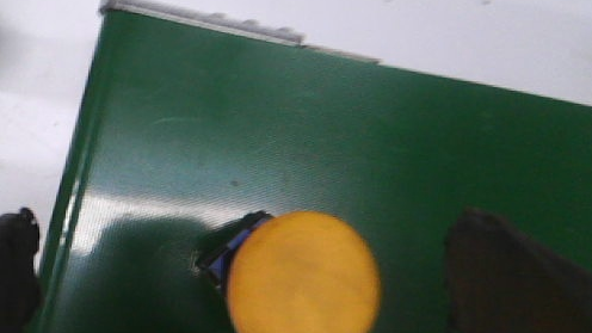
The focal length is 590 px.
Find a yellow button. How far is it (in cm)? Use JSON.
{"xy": [303, 290], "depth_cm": 14.7}
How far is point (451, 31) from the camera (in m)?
0.313
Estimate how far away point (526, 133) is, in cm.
23.3
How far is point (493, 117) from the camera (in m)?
0.232
